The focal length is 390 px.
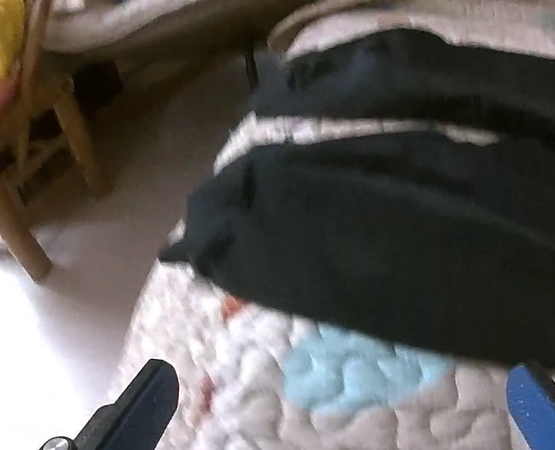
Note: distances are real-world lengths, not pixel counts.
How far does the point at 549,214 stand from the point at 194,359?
0.218 metres

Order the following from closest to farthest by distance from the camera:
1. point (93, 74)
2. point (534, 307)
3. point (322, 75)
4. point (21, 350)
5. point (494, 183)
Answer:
point (534, 307) → point (494, 183) → point (322, 75) → point (21, 350) → point (93, 74)

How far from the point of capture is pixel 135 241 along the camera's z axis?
0.749m

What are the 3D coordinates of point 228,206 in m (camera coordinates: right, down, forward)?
(-0.029, -0.011, 0.235)

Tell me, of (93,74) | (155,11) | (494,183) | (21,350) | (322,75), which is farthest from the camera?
(93,74)

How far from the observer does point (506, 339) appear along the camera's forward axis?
14.7 cm

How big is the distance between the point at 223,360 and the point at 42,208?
93.7 centimetres

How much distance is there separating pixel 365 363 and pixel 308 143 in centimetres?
14.6

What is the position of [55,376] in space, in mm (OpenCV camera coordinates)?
(-399, 251, 568)

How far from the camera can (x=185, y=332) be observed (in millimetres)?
207

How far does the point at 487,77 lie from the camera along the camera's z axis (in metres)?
0.286

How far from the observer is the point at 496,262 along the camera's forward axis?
0.172 metres

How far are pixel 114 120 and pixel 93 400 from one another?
0.896 metres

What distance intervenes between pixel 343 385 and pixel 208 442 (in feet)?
0.215

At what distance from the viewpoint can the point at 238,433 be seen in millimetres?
151

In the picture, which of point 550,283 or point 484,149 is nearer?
point 550,283

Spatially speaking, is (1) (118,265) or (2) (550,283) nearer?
(2) (550,283)

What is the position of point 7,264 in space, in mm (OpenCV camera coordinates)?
(-671, 81, 790)

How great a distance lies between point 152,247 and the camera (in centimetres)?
72.5

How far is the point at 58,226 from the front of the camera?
83.8cm

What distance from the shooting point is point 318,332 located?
177 mm

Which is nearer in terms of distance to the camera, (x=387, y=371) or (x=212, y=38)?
(x=387, y=371)

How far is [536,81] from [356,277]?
0.284 metres
